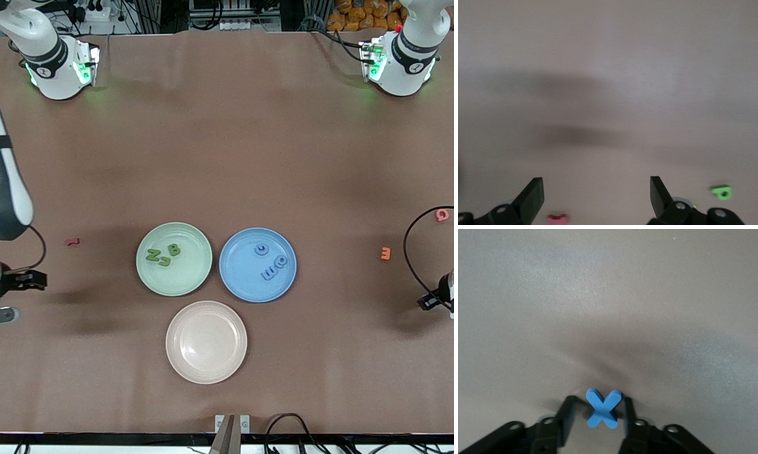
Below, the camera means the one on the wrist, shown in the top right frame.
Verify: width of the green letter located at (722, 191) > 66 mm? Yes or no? No.
